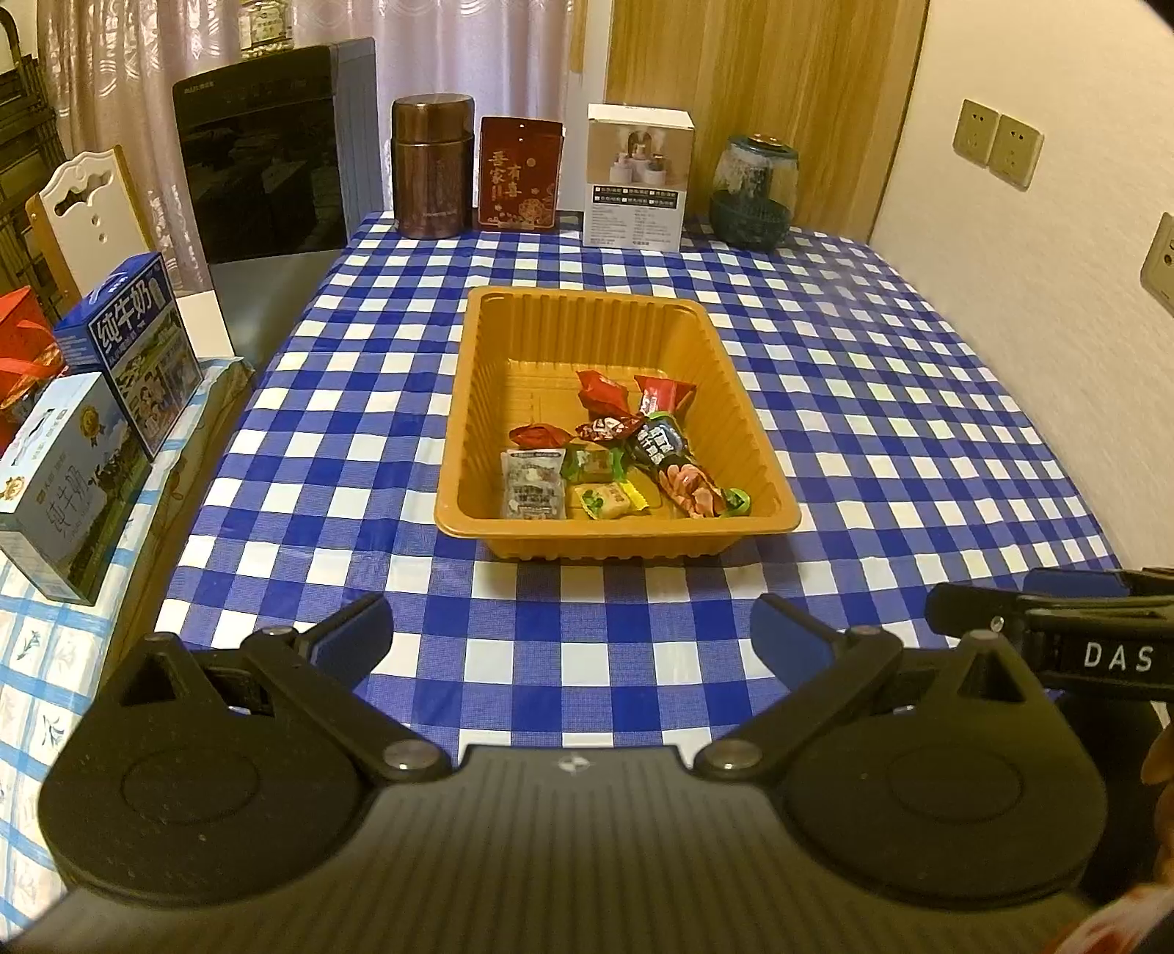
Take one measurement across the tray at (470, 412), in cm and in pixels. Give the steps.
True span ≈ 21.2 cm
Edge pixels: (447, 423), (762, 426)
Span in the image = √((762 − 447)² + (426 − 423)²) = 315 px
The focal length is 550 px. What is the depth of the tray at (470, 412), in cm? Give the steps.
Depth = focal length × true span / span in the image = 550 × 21.2 / 315 = 37.0 cm
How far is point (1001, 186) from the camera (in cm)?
48.9
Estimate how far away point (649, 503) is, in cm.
38.8
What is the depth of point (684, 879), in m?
0.040
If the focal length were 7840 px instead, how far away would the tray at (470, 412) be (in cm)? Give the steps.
Depth = focal length × true span / span in the image = 7840 × 21.2 / 315 = 527.6 cm
